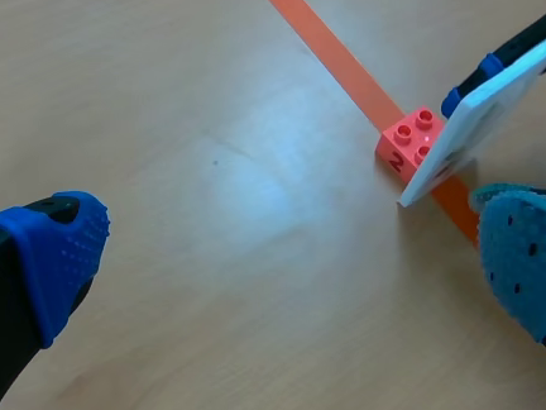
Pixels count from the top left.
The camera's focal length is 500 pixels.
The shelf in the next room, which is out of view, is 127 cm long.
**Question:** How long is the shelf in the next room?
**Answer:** The shelf in the next room is 127 cm long.

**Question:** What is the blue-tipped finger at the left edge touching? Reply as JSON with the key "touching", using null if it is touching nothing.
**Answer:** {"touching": null}

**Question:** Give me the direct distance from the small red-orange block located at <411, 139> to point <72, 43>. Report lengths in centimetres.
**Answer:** The distance is about 21.1 centimetres.

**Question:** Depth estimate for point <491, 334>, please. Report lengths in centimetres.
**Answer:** The camera is 24.0 centimetres from point <491, 334>.

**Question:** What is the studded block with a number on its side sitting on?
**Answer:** The orange stripe

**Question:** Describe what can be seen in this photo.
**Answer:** A pale, shiny surface has an orange stripe running diagonally across it, with a small red-orange studded block on the stripe. A thin white panel is tilted beside the block, with a black and blue part behind it and a fuzzy blue object with dark spots at the right edge. A black finger with a blue textured tip reaches in from the left.

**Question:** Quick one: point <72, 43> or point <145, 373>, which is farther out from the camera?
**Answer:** That would be point <72, 43>.

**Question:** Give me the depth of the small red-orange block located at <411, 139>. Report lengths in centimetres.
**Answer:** It's 25.8 centimetres away.

